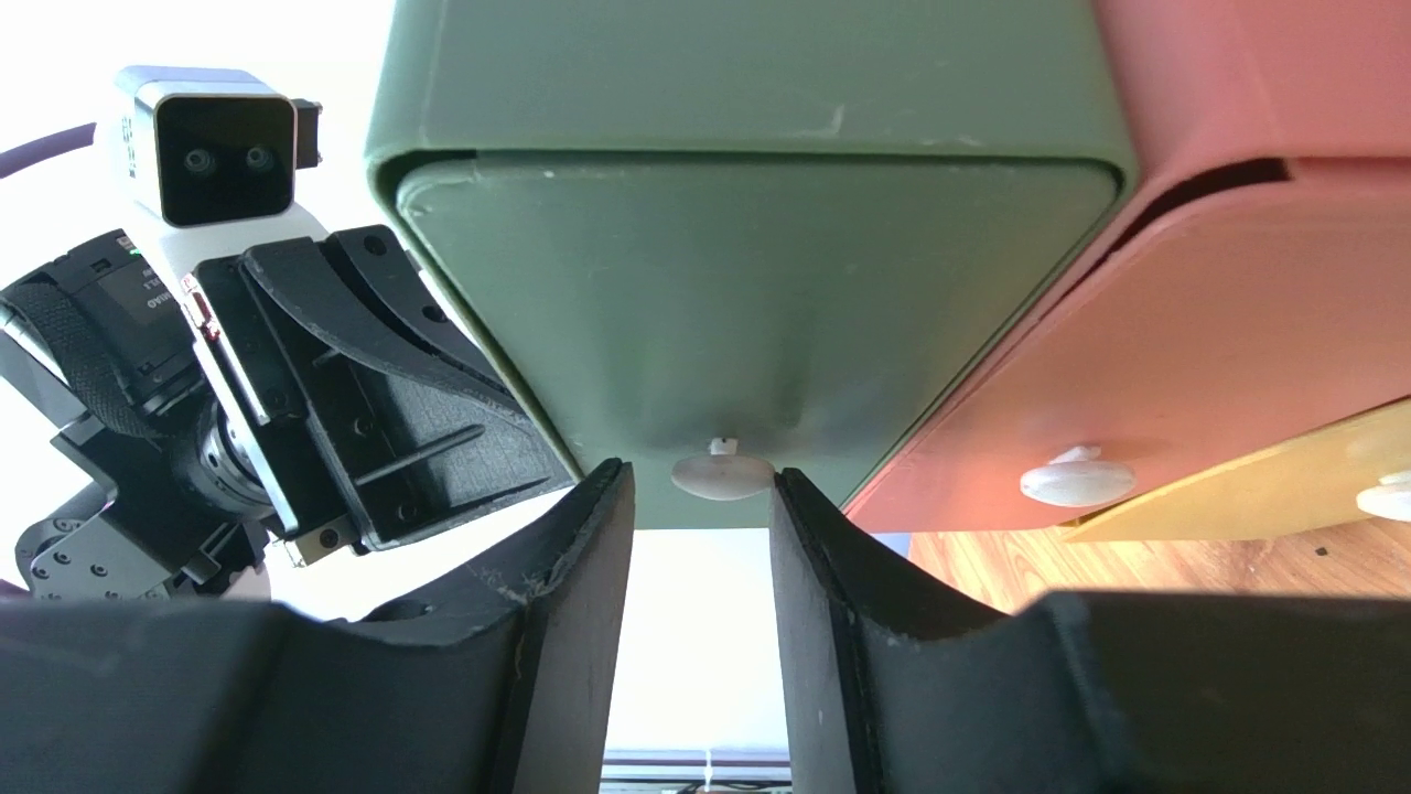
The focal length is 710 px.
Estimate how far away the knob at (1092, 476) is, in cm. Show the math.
Actual span ~ 2.3 cm
Edge pixels: (1021, 476), (1134, 476)
Apparent span = 1134 - 1021 = 113 px
Depth = focal length * actual span / apparent span = 710 * 2.3 / 113 = 14.5 cm
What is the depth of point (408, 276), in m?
0.23
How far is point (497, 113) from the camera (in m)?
0.06
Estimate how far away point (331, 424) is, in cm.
21.5
